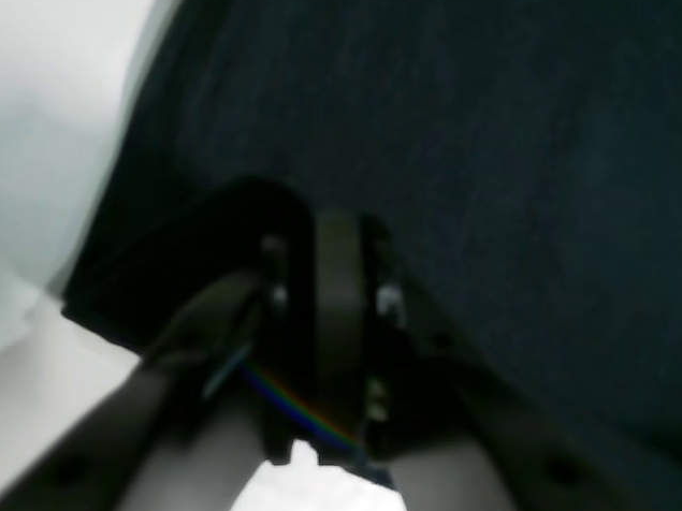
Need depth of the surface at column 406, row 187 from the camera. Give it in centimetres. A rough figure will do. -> About 21 centimetres from the camera.
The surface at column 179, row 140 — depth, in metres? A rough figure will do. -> It's 0.18 metres away.
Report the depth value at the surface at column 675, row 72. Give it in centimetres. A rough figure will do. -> It's 26 centimetres away.
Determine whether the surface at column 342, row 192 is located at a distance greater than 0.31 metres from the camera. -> No
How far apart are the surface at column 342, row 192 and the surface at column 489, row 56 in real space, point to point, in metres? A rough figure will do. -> That's roughly 0.08 metres.
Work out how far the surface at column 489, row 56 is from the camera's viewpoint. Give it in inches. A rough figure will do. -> Roughly 9 inches from the viewpoint.
